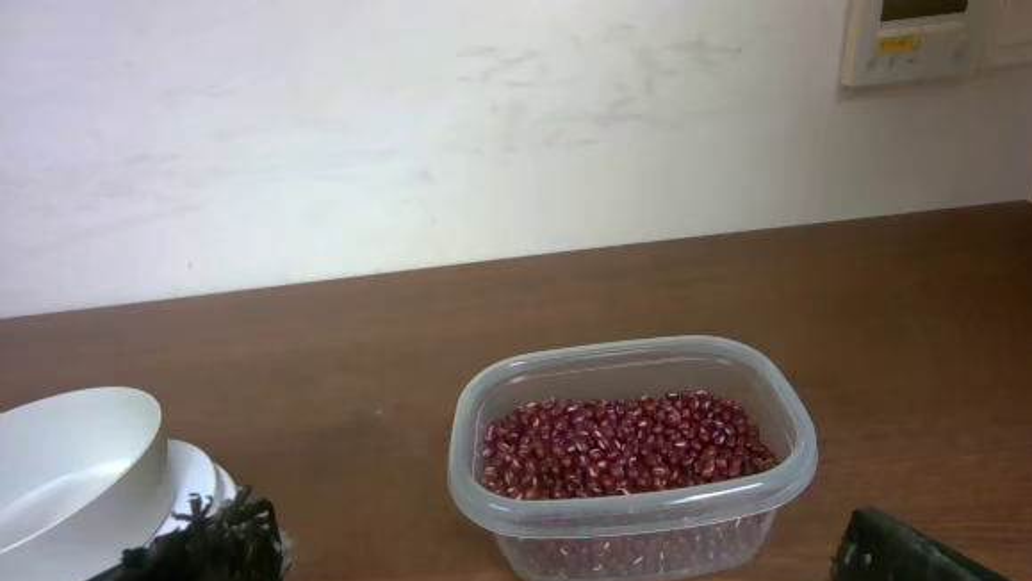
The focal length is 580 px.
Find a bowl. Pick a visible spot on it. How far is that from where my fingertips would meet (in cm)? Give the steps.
Where the fingertips would meet: pixel (564, 532), depth ≈ 9.5 cm
Bowl: pixel (603, 542), depth ≈ 24.3 cm
Forward = object depth - fingertip depth = 24.3 - 9.5 = 14.8 cm
Right of the fingertips ≈ 1.6 cm
Down from the fingertips ≈ 5.9 cm
Distance = √(forward² + right² + down²) = √(14.8² + 1.6² + 5.9²) = 16.0 cm
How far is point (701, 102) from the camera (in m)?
0.556
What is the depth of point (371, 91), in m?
0.534
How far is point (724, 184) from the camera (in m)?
0.601
